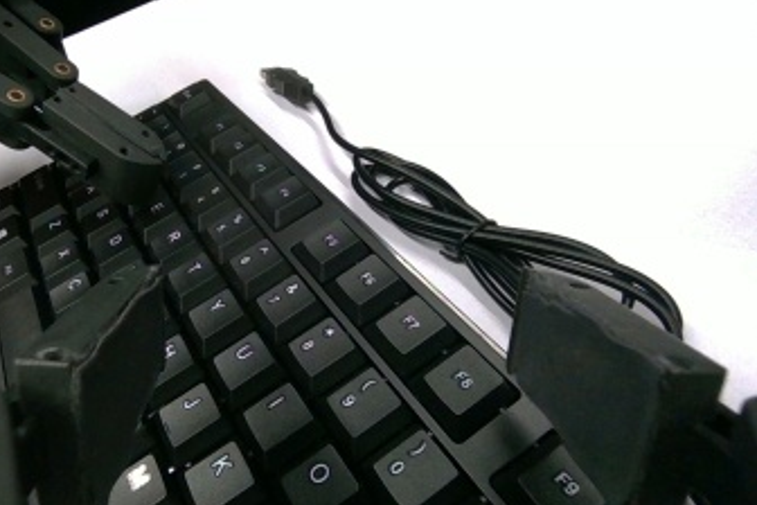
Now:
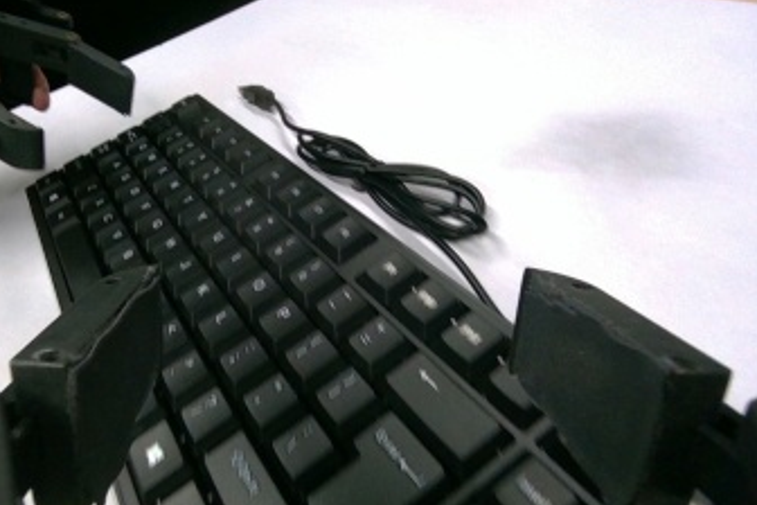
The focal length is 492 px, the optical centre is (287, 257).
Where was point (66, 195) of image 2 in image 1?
[19, 232]
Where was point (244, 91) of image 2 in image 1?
[269, 75]
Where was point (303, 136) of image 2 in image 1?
[360, 159]
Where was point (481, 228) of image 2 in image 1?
hidden
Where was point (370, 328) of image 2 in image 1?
out of view
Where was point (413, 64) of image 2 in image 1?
[506, 51]
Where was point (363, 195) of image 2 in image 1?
[459, 268]
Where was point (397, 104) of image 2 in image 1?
[492, 114]
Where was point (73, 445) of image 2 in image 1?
on the gripper
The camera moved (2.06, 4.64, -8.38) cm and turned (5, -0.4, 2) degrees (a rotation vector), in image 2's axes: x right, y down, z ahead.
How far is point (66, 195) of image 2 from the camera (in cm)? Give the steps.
In image 1: (19, 232)
Lens distortion: small
With the camera's turn undone = (19, 232) rotated by (-5, 0.4, -2) degrees = (23, 284)
Parallax in y = 284 − 195 = 89 px
Pixels from centre = 284 − 257 = 27 px
Depth = (focal length × move down − pixels from centre × move ahead) ÷ parallax = (492 × 4.64 − 27 × (-8.38)) ÷ 89 = (2282.88 − (-226.26)) ÷ 89 = 2509.14 ÷ 89 = 28.2 cm
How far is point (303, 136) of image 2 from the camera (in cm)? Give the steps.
In image 1: (360, 159)
Lens distortion: small
With the camera's turn undone = (360, 159) rotated by (-5, 0.4, -2) degrees = (360, 200)
Parallax in y = 200 − 136 = 64 px
Pixels from centre = 200 − 257 = -57 px
Depth = (focal length × move down − pixels from centre × move ahead) ÷ parallax = (492 × 4.64 − (-57) × (-8.38)) ÷ 64 = (2282.88 − 477.66) ÷ 64 = 1805.22 ÷ 64 = 28.2 cm
